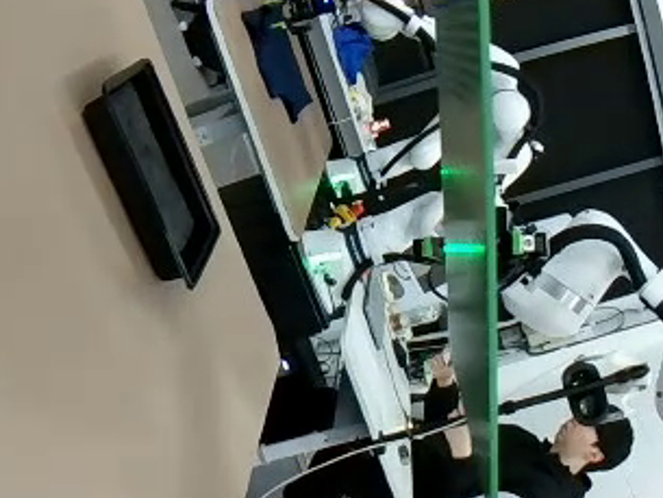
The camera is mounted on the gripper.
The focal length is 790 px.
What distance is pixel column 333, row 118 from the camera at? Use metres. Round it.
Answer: 3.06 metres from the camera.
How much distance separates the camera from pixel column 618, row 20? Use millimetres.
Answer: Its depth is about 4412 millimetres.
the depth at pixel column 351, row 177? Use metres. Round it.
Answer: 2.63 metres from the camera.
